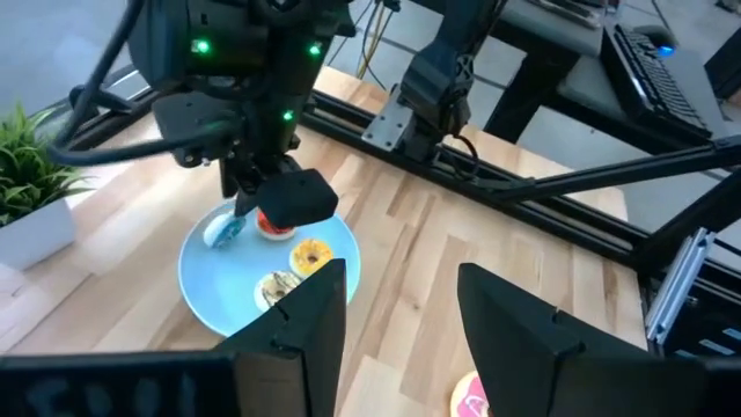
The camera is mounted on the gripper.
Input: Would the tiny orange donut at 313,255 be too far away for the gripper fingertips to reach if they can move at most 0.5 meters in a straight line? Answer in JSON.
Output: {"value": false}
Input: If the blue plate at 220,272 marks the destination, how far should the tiny orange donut at 313,255 travel left/right, up/down and forward/back as the camera sees it? (Unit: m) No need to be exact. Positive means right and down and forward. Answer in JSON.
Output: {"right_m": -0.09, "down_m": 0.02, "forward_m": -0.03}
